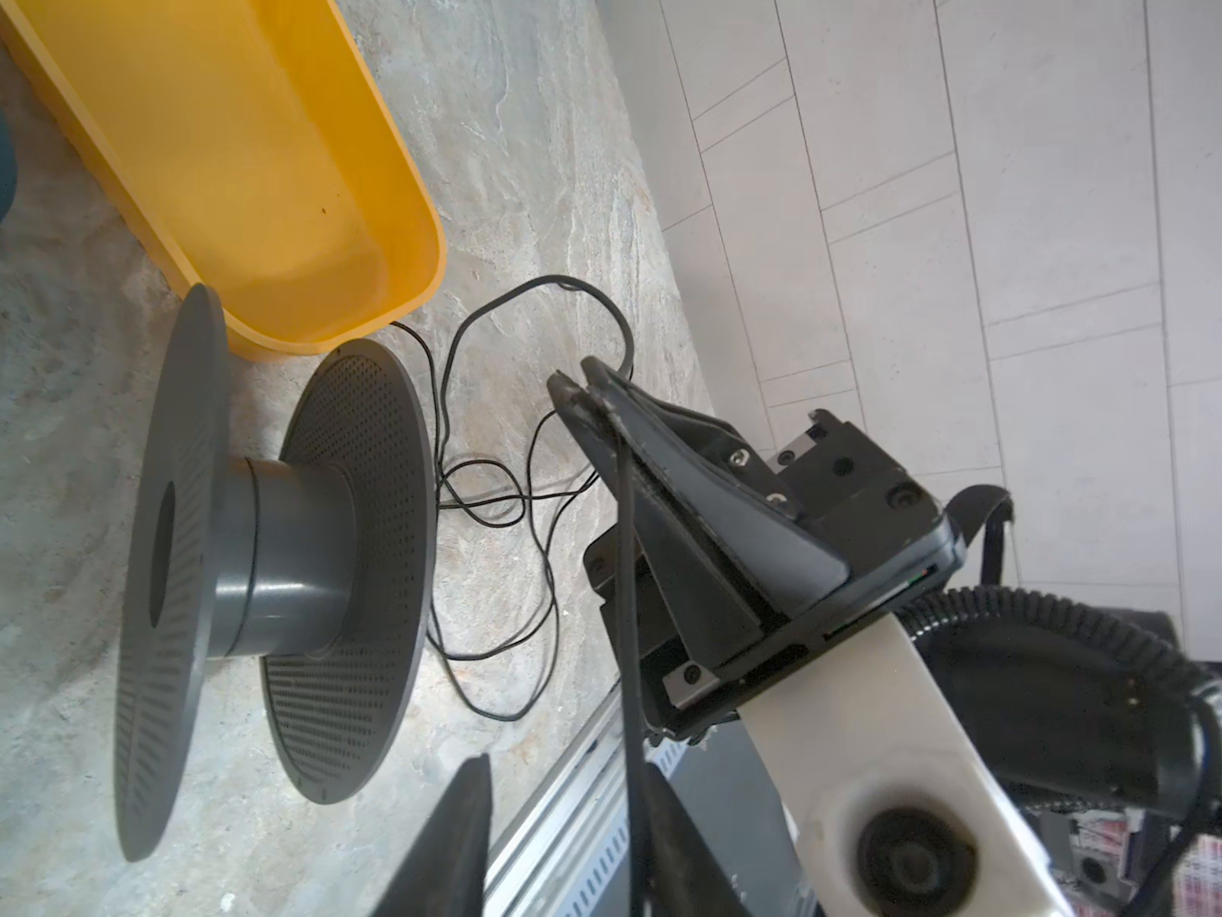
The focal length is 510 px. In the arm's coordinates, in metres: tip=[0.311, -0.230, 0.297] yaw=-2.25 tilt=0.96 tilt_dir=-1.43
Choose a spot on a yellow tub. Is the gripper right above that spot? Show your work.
Yellow tub: pixel (233, 158)
Where the gripper would land: (202, 655)
Gap right in the picture ≈ -0.015 m, after correcting for the viewing angle (in raw pixels, the point is right of the landing spot)
Gap up in the picture ≈ 0.283 m
Picture right, in the arm's axes = (cos(yaw), sin(yaw)) = (cos(-2.25), sin(-2.25)) = (-0.628, -0.778)
Picture up, in the arm's axes = (-sin(yaw), cos(yaw)) = (0.778, -0.628)
Move = gap right × picture right + gap up × picture up = -0.015 × (-0.628, -0.778) + 0.283 × (0.778, -0.628) = (0.230, -0.166) m
New position = tip + move = (0.311, -0.230) + (0.230, -0.166) = (0.541, -0.396) m
Length of the move = √(0.230² + (-0.166)²) = 0.284 m
Lined up (within 0.02 m)? 0.284 ≥ 0.02, so no
